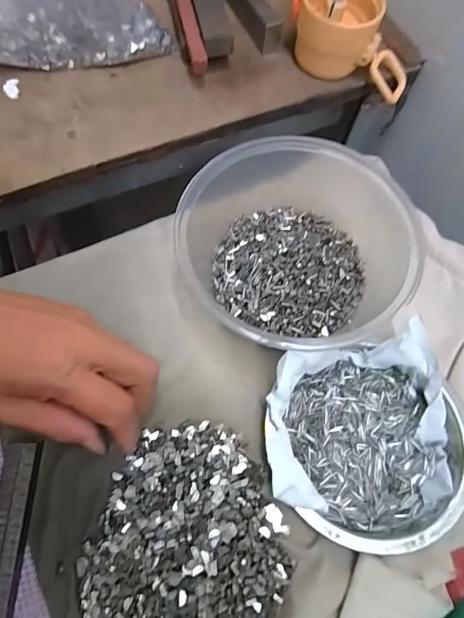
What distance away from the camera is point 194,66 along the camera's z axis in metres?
0.298

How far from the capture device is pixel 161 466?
0.229 m

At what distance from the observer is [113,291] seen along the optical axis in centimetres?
27.6

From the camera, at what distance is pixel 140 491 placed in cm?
22.5

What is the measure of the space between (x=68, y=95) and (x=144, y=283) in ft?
0.576

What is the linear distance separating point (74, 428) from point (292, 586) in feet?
0.488

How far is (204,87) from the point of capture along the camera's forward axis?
318 mm

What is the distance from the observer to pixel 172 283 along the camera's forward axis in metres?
0.281

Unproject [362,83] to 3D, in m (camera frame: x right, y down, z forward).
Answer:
(0.112, -0.194, 0.323)

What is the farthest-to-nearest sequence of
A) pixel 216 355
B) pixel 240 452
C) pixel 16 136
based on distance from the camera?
pixel 16 136
pixel 216 355
pixel 240 452

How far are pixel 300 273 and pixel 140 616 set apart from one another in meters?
0.216

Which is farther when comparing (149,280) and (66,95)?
(66,95)

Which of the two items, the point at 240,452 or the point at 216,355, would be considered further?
the point at 216,355

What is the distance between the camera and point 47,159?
11.22 inches

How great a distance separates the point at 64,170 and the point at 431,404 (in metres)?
0.306

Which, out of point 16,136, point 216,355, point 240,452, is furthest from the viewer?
point 16,136

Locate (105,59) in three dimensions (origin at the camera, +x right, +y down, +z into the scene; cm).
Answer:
(-10.6, -20.9, 31.6)

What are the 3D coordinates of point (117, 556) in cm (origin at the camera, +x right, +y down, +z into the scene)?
(-6.4, 14.0, 21.2)

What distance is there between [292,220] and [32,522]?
254mm

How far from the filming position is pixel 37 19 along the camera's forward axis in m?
0.313

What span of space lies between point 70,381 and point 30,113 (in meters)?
0.245

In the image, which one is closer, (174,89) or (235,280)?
(235,280)

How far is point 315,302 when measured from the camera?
24.9cm
